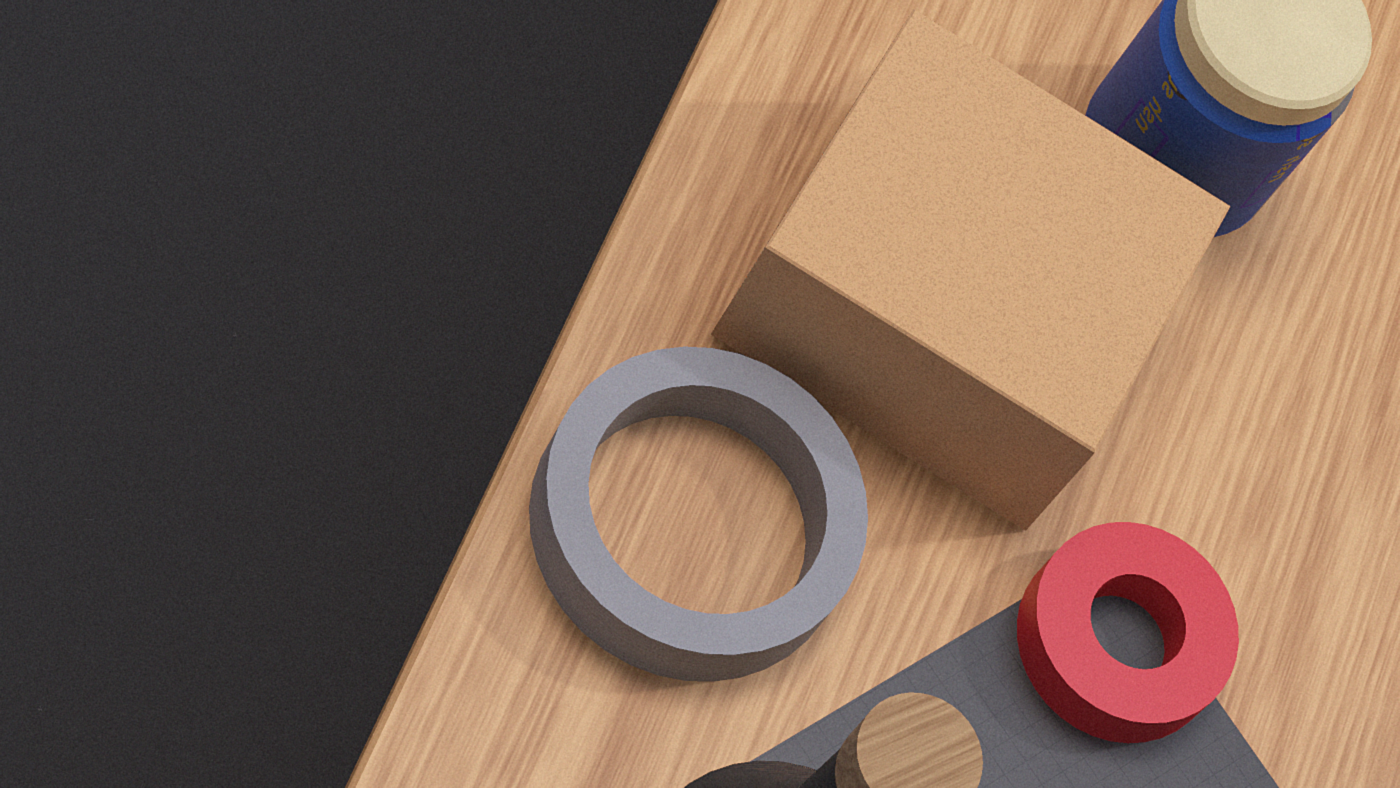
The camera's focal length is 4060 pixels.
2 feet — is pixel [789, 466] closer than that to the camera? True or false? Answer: False
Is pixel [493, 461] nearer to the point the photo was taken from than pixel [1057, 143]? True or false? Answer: False
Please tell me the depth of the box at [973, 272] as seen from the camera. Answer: 4.1 feet
